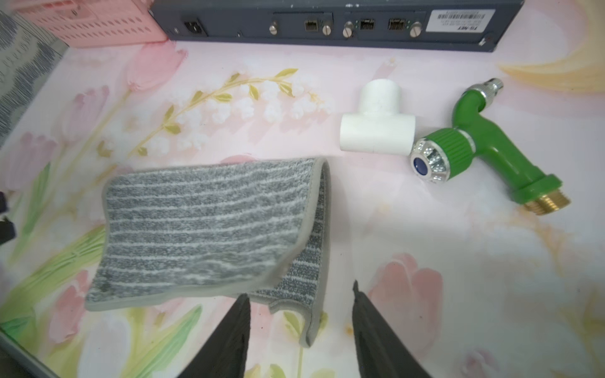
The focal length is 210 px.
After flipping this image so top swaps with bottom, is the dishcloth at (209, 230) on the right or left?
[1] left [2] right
[1] left
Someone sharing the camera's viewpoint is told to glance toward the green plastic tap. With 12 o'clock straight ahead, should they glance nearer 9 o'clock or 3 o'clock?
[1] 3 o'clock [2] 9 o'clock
[1] 3 o'clock
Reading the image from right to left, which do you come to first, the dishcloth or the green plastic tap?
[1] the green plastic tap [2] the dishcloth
[1] the green plastic tap
